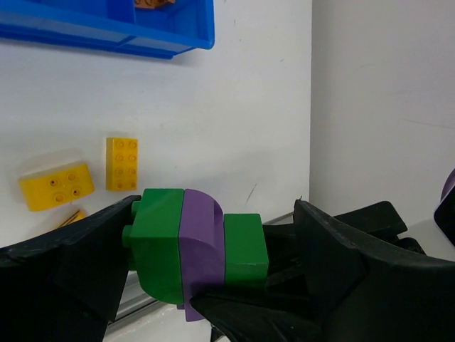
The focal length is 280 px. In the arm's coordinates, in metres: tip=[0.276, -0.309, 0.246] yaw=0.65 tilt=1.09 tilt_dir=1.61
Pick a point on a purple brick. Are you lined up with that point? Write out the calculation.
Purple brick: at (201, 234)
Going straight down, the gripper lands at: (80, 181)
Gap right in the picture ≈ -0.028 m, ignoring height (the point only appears right of the landing spot because of the viewpoint)
Gap up in the picture ≈ -0.007 m
Picture right, in the arm's axes = (cos(yaw), sin(yaw)) = (cos(0.65), sin(0.65)) = (0.796, 0.605)
Picture up, in the arm's axes = (-sin(yaw), cos(yaw)) = (-0.605, 0.796)
Move = gap right × picture right + gap up × picture up = -0.028 × (0.796, 0.605) + (-0.007) × (-0.605, 0.796) = (-0.018, -0.023) m
New position = tip + move = (0.276, -0.309) + (-0.018, -0.023) = (0.258, -0.332) m
Distance to move = √((-0.018)² + (-0.023)²) = 0.029 m
Lined up (within 0.02 m)? 0.029 ≥ 0.02, so no
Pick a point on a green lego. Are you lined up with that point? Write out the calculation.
Green lego: at (151, 239)
Going straight down, the gripper lands at: (80, 181)
Gap right in the picture ≈ -0.044 m, ignoring height (the point only appears right of the landing spot because of the viewpoint)
Gap up in the picture ≈ -0.007 m
Picture right, in the arm's axes = (cos(yaw), sin(yaw)) = (cos(0.65), sin(0.65)) = (0.796, 0.605)
Picture up, in the arm's axes = (-sin(yaw), cos(yaw)) = (-0.605, 0.796)
Move = gap right × picture right + gap up × picture up = -0.044 × (0.796, 0.605) + (-0.007) × (-0.605, 0.796) = (-0.031, -0.032) m
New position = tip + move = (0.276, -0.309) + (-0.031, -0.032) = (0.245, -0.341) m
Distance to move = √((-0.031)² + (-0.032)²) = 0.045 m
Lined up (within 0.02 m)? 0.045 ≥ 0.02, so no
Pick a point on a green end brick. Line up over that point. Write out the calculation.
Green end brick: at (247, 258)
Going straight down, the gripper lands at: (80, 181)
Gap right in the picture ≈ -0.010 m, ignoring height (the point only appears right of the landing spot because of the viewpoint)
Gap up in the picture ≈ -0.019 m
Picture right, in the arm's axes = (cos(yaw), sin(yaw)) = (cos(0.65), sin(0.65)) = (0.796, 0.605)
Picture up, in the arm's axes = (-sin(yaw), cos(yaw)) = (-0.605, 0.796)
Move = gap right × picture right + gap up × picture up = -0.010 × (0.796, 0.605) + (-0.019) × (-0.605, 0.796) = (0.004, -0.021) m
New position = tip + move = (0.276, -0.309) + (0.004, -0.021) = (0.280, -0.330) m
Distance to move = √(0.004² + (-0.021)²) = 0.021 m
Lined up already (within 0.02 m)? 0.021 ≥ 0.02, so no
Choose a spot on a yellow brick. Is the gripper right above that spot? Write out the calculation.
Yellow brick: at (122, 149)
Going straight down, the gripper lands at: (80, 181)
Gap right in the picture ≈ 0.055 m
Gap up in the picture ≈ 0.034 m
Picture right, in the arm's axes = (cos(yaw), sin(yaw)) = (cos(0.65), sin(0.65)) = (0.796, 0.605)
Picture up, in the arm's axes = (-sin(yaw), cos(yaw)) = (-0.605, 0.796)
Move = gap right × picture right + gap up × picture up = 0.055 × (0.796, 0.605) + 0.034 × (-0.605, 0.796) = (0.023, 0.060) m
New position = tip + move = (0.276, -0.309) + (0.023, 0.060) = (0.299, -0.249) m
Distance to move = √(0.023² + 0.060²) = 0.064 m
Lined up (within 0.02 m)? 0.064 ≥ 0.02, so no
